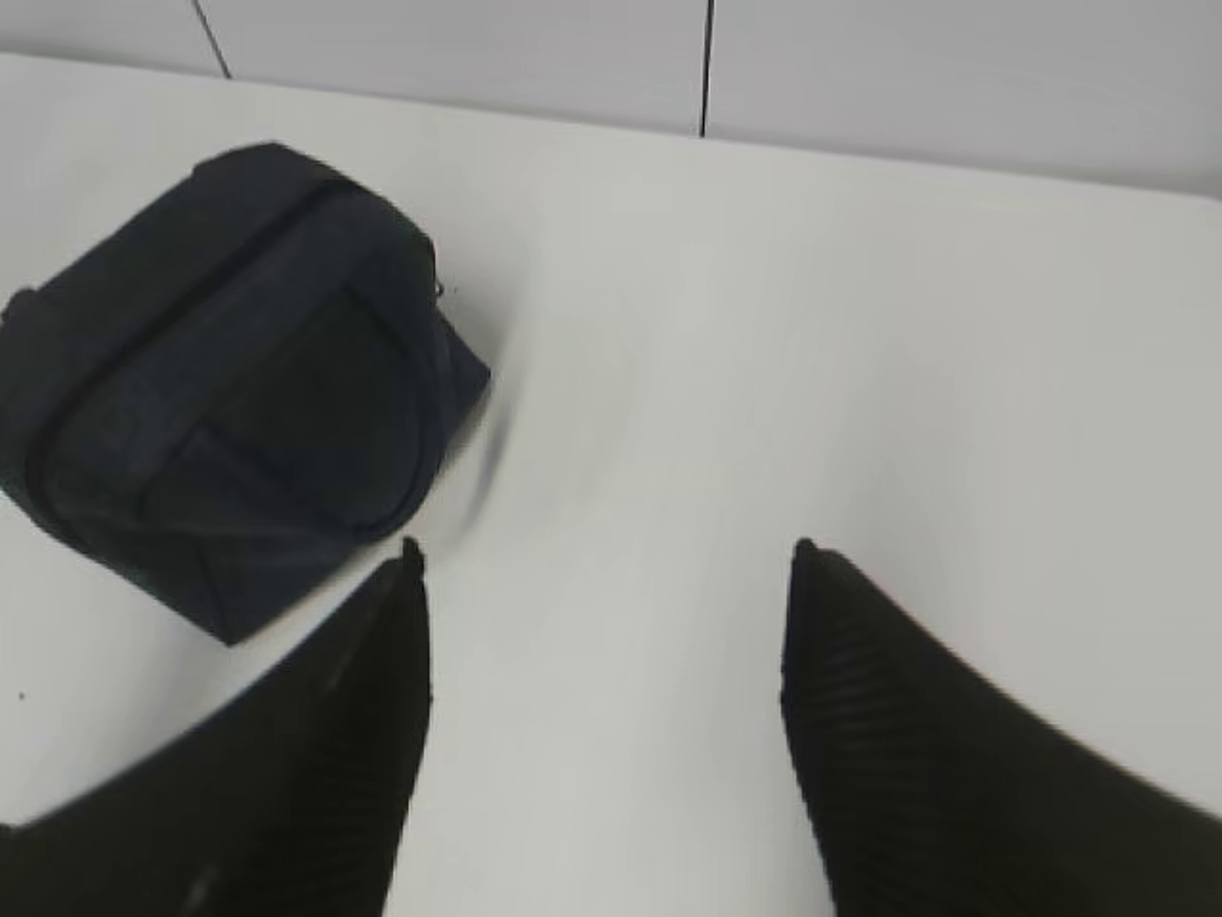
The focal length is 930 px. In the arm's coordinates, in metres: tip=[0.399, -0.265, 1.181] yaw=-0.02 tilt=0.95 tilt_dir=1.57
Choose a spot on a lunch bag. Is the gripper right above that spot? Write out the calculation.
Lunch bag: at (212, 383)
Spot straight below the gripper: (617, 882)
Offset right in the image ~ -0.173 m
Offset up in the image ~ 0.187 m
Image right, in the arm's axes = (cos(yaw), sin(yaw)) = (cos(-0.02), sin(-0.02)) = (1.000, -0.020)
Image up, in the arm's axes = (-sin(yaw), cos(yaw)) = (0.020, 1.000)
Move = offset right * image right + offset up * image up = -0.173 * (1.000, -0.020) + 0.187 * (0.020, 1.000) = (-0.169, 0.190) m
Target = tip + move = (0.399, -0.265) + (-0.169, 0.190) = (0.230, -0.075) m
Distance to move = sqrt((-0.169)**2 + 0.190**2) = 0.254 m
Lined up (within 0.02 m)? 0.254 >= 0.02, so no
